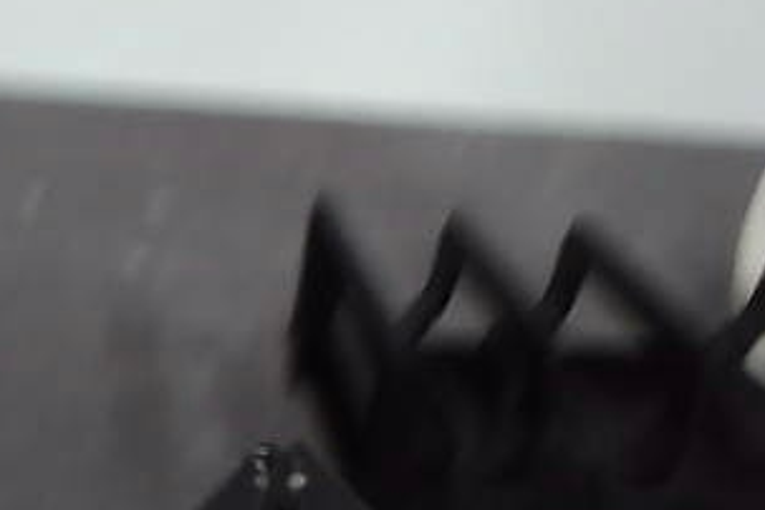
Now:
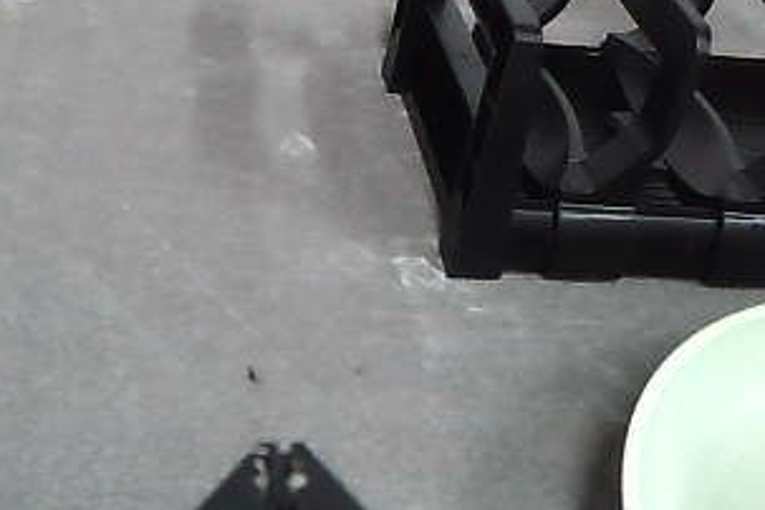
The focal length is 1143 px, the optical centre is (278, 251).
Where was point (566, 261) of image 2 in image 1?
out of view
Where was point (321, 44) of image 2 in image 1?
[226, 349]
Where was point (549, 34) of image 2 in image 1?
[430, 337]
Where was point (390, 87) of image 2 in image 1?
[291, 386]
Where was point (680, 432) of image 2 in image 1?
out of view
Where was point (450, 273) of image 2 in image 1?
out of view
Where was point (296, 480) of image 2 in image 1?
on the gripper
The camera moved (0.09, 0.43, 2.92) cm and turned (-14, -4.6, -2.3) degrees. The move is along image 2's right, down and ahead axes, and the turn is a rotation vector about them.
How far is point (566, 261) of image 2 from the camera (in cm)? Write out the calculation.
In image 1: out of view, so can't triangulate
Estimated depth ≈ 33.7 cm
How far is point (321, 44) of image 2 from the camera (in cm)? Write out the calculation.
In image 1: (226, 349)
Lens distortion: small
Without the rotation = (226, 349) rotated by (14, 4.6, 2.3) degrees = (320, 68)
Shift in y = 68 - 44 = 24 px
Pixels from centre = 68 - 251 = -183 px
Depth = (focal length * move down - pixels from centre * move ahead) / shift = (1143 * 0.43 - (-183) * 2.92) / 24 = (491.49 - (-534.36)) / 24 = 1025.85 / 24 = 42.7 cm
